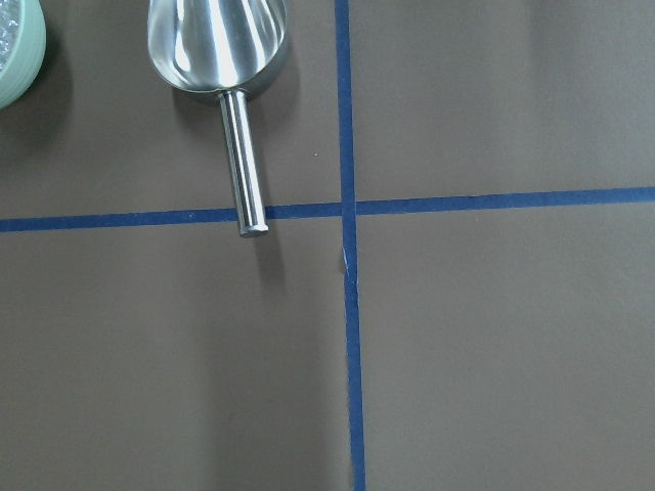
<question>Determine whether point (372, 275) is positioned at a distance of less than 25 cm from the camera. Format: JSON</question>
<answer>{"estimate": false}</answer>
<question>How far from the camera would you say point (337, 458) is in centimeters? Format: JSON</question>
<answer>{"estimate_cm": 33.9}</answer>
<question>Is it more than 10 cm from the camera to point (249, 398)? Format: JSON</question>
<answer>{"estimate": true}</answer>
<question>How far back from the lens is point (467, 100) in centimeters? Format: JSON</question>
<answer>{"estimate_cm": 33.6}</answer>
